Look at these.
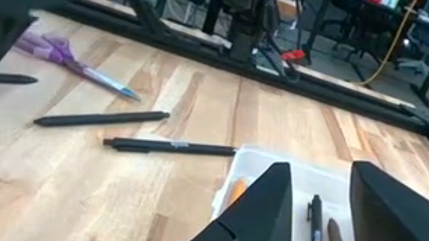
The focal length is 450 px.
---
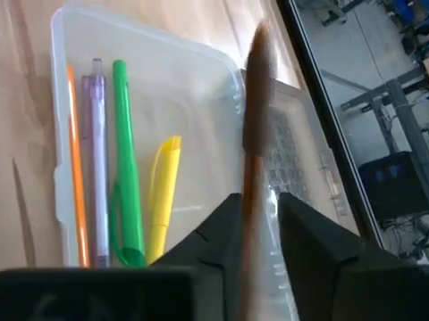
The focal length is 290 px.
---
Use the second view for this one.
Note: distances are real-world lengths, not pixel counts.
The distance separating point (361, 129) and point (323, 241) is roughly 309.1 cm.
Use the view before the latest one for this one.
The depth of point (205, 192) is 42.8 cm.
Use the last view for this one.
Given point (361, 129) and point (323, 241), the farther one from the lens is point (361, 129).
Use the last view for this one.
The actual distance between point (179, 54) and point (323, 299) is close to 22.0 cm.
